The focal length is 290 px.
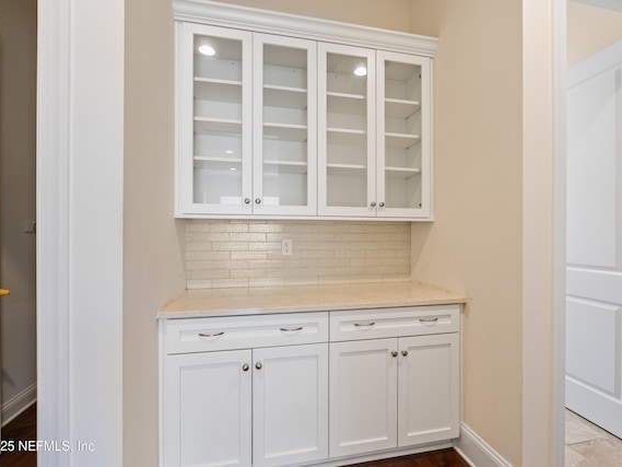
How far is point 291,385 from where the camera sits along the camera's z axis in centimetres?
151

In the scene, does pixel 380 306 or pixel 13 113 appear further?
pixel 13 113

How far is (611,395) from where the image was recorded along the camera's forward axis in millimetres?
1756

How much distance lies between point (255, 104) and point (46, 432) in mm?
1666

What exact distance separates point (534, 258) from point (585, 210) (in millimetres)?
1129

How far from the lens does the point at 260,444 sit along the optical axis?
4.84ft

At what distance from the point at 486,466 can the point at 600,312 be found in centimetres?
124

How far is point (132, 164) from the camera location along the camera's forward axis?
1.10 meters

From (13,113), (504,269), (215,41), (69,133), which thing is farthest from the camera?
(13,113)

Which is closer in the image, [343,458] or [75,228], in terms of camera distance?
[75,228]

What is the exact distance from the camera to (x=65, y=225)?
0.96 meters

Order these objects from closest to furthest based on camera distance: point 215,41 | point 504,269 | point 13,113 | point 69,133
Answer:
point 69,133, point 504,269, point 215,41, point 13,113

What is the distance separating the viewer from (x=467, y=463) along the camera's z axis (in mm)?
1583

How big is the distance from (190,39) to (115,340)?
1.58 meters

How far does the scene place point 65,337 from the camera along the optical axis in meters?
0.95

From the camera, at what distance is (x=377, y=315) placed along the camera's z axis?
5.22 feet

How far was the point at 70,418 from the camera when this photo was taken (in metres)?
0.96

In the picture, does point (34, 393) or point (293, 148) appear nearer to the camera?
point (293, 148)

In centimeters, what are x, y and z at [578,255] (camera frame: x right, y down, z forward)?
(187, 15, 195)

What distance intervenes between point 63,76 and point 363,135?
148cm

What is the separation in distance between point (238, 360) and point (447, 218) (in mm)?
1464

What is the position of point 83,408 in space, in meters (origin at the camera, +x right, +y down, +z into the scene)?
(-0.72, 0.55, 0.97)

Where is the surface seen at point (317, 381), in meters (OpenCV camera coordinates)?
(0.04, 0.77, 1.53)
